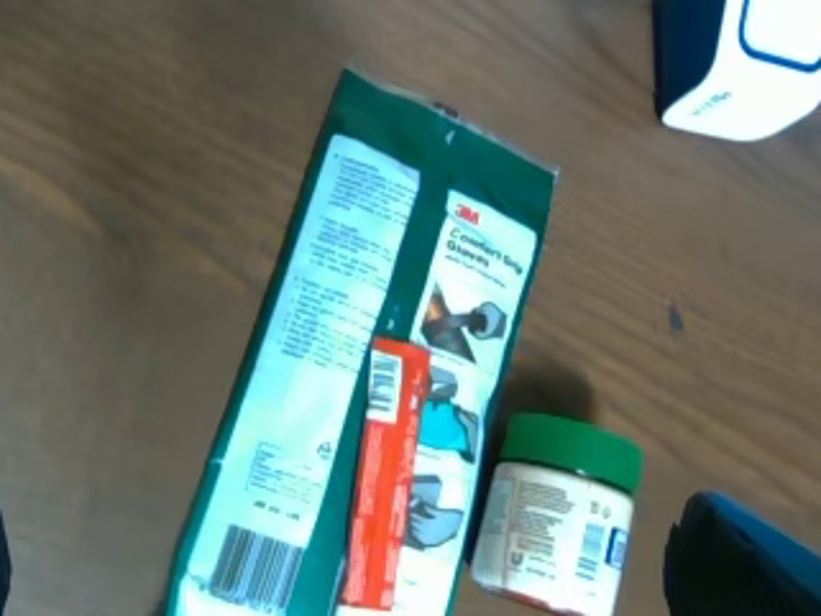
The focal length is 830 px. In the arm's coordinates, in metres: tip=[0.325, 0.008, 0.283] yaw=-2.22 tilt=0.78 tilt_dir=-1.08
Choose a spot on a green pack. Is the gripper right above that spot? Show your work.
Green pack: at (423, 205)
Going straight down, the gripper lands at: (65, 465)
Gap right in the image ≈ 0.166 m
Gap up in the image ≈ 0.132 m
Image right, in the arm's axes = (cos(yaw), sin(yaw)) = (cos(-2.22), sin(-2.22)) = (-0.605, -0.797)
Image up, in the arm's axes = (-sin(yaw), cos(yaw)) = (0.797, -0.605)
Move = gap right * image right + gap up * image up = 0.166 * (-0.605, -0.797) + 0.132 * (0.797, -0.605) = (0.005, -0.212) m
Goal = tip + move = (0.325, 0.008) + (0.005, -0.212) = (0.330, -0.204) m
Length of the move = sqrt(0.005^2 + (-0.212)^2) = 0.212 m
Lined up (within 0.02 m)? 0.212 >= 0.02, so no
